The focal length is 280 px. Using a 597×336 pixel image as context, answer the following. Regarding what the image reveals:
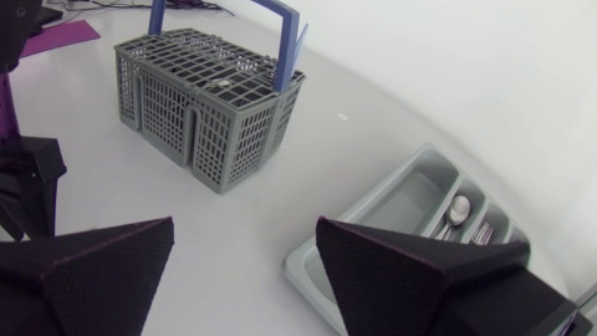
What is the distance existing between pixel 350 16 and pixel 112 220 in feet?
2.57

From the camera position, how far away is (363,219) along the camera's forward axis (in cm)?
35.6

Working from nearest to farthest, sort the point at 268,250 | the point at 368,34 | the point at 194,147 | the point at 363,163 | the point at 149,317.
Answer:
the point at 149,317 < the point at 268,250 < the point at 194,147 < the point at 363,163 < the point at 368,34

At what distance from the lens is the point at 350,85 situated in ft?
2.36

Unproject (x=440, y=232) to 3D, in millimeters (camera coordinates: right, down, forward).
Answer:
(219, 97, 384)

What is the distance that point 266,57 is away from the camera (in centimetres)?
36.1

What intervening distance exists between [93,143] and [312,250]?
0.31 metres

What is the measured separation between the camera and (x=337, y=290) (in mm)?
95

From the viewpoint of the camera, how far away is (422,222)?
38.2 centimetres

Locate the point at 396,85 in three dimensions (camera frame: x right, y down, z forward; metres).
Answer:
(0.282, -0.225, 0.743)

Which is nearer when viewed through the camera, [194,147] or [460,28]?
[194,147]

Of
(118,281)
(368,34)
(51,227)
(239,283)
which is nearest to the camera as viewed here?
(118,281)

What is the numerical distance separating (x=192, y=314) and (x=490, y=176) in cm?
72.7

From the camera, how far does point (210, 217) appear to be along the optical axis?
29.7 centimetres

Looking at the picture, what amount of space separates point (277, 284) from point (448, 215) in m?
0.30

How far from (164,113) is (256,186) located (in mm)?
144

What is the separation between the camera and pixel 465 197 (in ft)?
1.41

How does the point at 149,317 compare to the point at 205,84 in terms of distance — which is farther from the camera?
the point at 205,84

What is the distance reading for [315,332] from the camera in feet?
0.78

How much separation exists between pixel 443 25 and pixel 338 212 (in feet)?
1.88

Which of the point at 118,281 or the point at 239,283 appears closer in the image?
the point at 118,281

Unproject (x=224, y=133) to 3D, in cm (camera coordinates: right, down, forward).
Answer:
(-7.2, -3.3, 26.7)

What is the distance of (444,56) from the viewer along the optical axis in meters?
0.62
